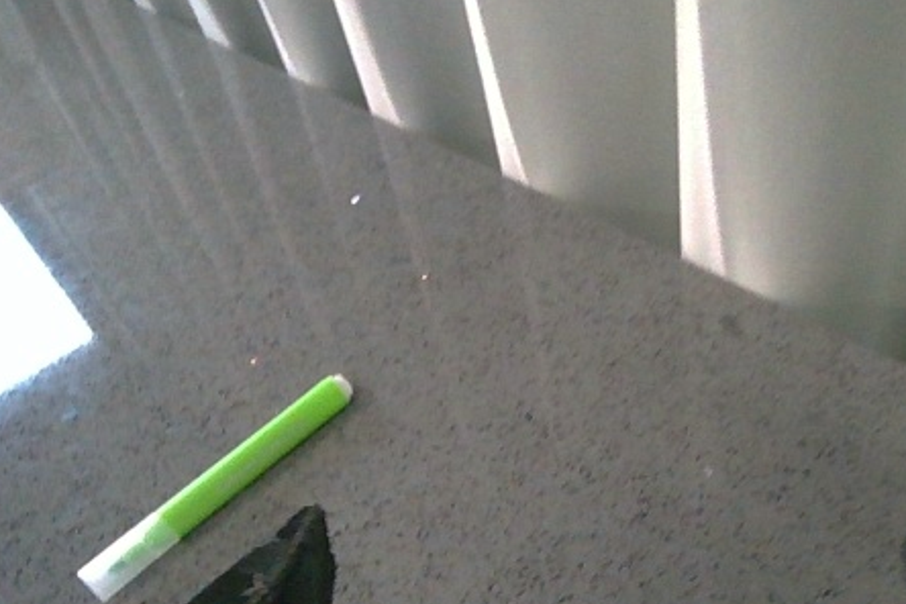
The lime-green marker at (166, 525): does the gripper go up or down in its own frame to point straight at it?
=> down
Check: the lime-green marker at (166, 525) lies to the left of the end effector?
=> yep
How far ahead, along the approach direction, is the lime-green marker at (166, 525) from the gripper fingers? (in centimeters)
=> 17.6 cm
